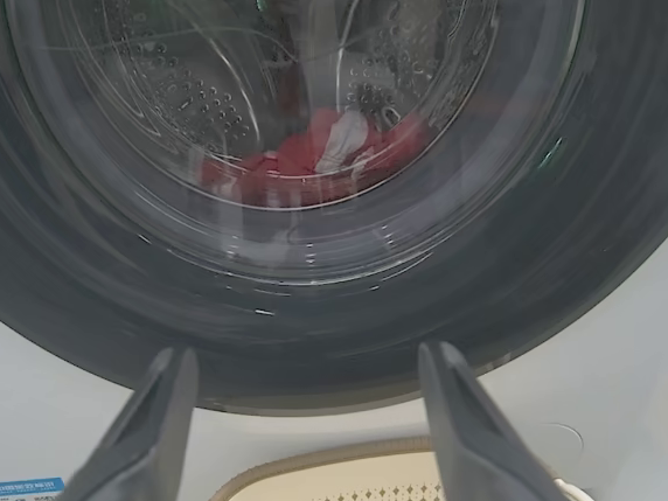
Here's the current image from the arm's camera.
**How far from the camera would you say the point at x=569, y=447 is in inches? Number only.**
19.3

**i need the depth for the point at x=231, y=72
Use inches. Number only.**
14.7

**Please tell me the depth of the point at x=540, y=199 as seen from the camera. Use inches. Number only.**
12.9

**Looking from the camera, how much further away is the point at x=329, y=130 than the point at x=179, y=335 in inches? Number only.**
3.2

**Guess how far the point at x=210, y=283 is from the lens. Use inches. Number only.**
13.5

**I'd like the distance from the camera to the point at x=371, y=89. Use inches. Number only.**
15.4

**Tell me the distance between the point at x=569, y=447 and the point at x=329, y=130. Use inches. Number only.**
12.9

